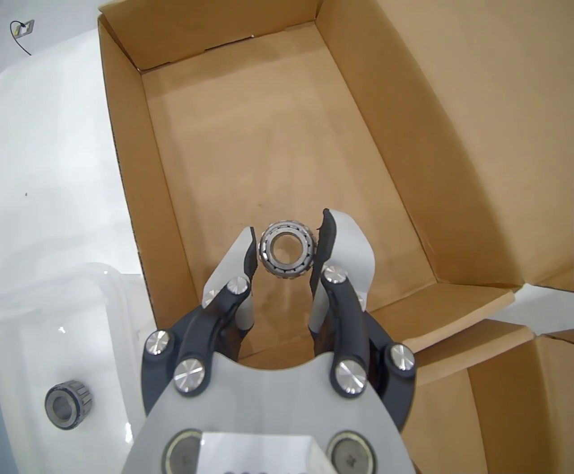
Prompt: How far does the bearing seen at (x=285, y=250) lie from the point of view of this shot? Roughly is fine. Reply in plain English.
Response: The range from the camera to the bearing seen at (x=285, y=250) is 18 cm.

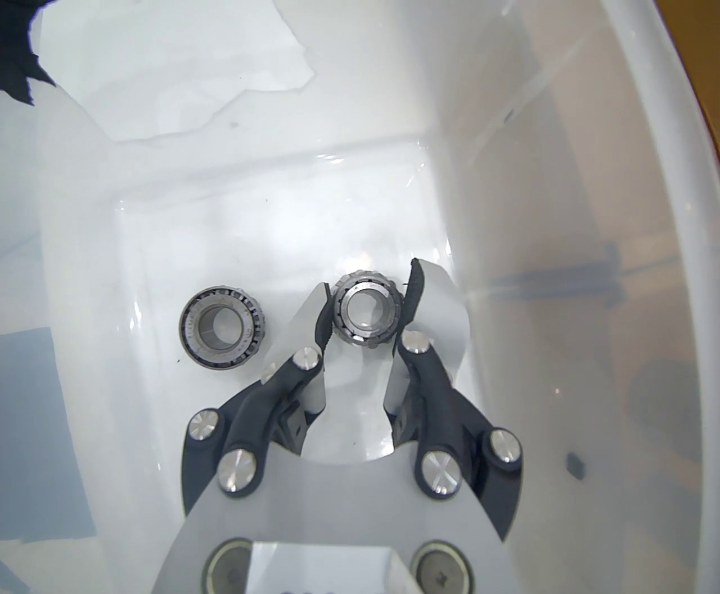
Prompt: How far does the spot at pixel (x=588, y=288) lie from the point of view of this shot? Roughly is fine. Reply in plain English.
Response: The range from the camera to the spot at pixel (x=588, y=288) is 7 cm.

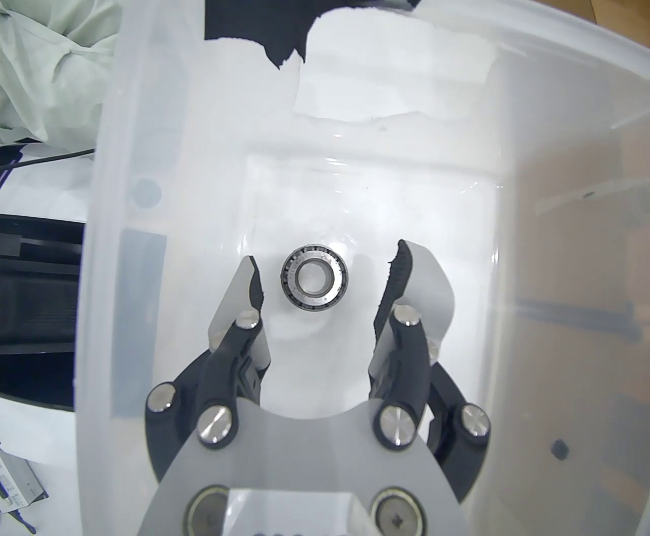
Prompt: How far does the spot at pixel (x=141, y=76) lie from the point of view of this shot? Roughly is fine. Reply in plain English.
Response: The range from the camera to the spot at pixel (x=141, y=76) is 7 cm.

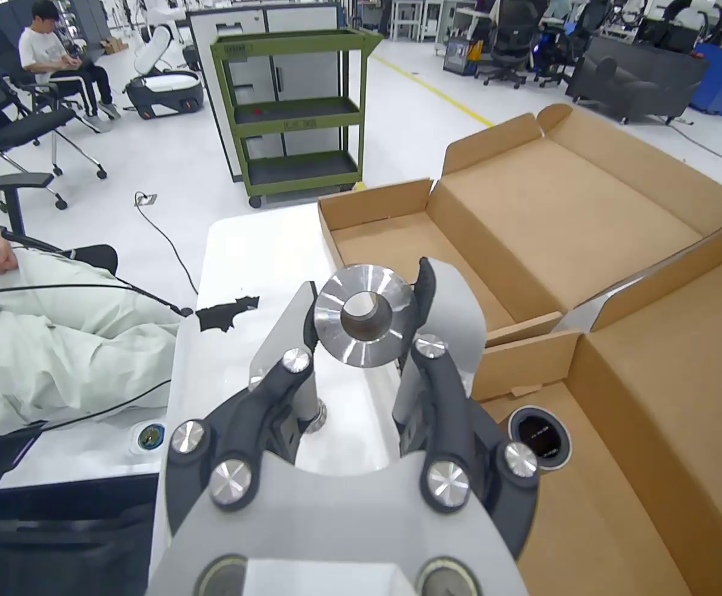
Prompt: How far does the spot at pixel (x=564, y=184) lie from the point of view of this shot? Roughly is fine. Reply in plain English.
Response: The range from the camera to the spot at pixel (x=564, y=184) is 41 cm.

